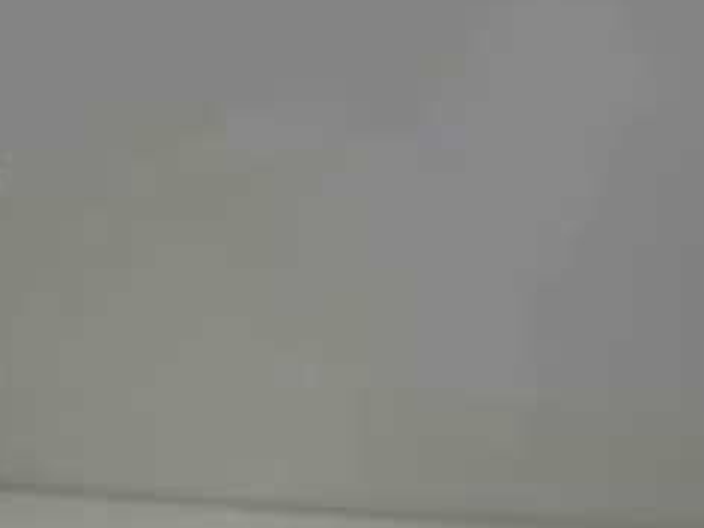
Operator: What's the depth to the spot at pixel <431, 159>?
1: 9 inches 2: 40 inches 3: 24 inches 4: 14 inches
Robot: 3: 24 inches
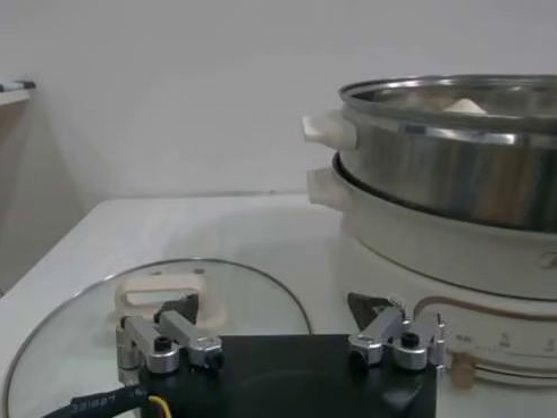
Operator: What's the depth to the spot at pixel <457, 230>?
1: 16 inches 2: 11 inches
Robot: 2: 11 inches
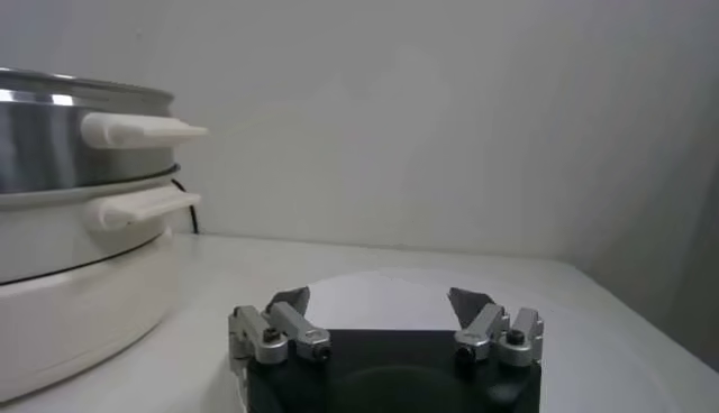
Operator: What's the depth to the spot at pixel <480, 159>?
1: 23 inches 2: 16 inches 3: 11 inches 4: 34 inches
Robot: 1: 23 inches
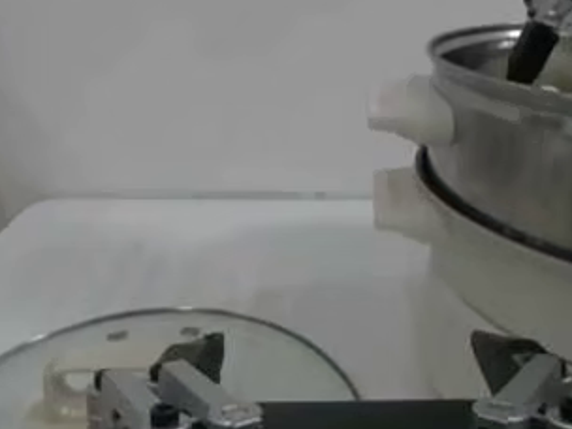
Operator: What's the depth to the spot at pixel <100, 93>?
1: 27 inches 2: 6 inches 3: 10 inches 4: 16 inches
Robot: 1: 27 inches
